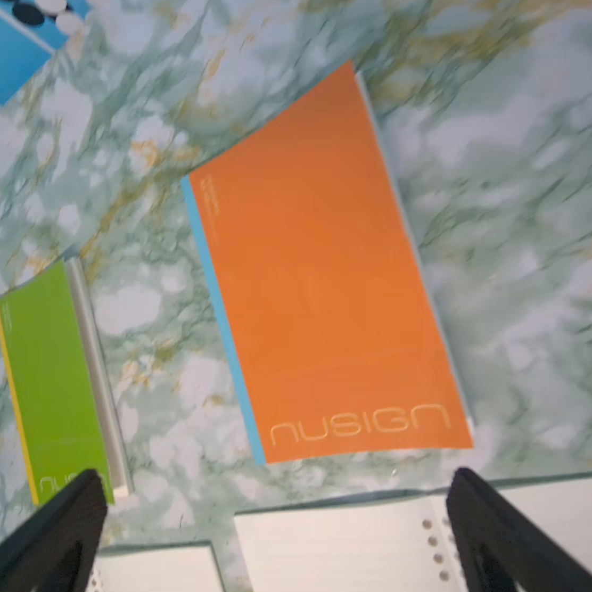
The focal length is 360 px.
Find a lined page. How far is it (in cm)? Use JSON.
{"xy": [344, 557], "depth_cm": 23.4}
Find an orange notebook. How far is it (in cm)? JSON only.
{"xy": [337, 351], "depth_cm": 23.1}
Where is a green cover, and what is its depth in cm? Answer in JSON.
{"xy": [35, 313], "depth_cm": 35.0}
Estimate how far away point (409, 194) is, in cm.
21.5
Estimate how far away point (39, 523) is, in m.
0.079
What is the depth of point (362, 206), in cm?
22.2
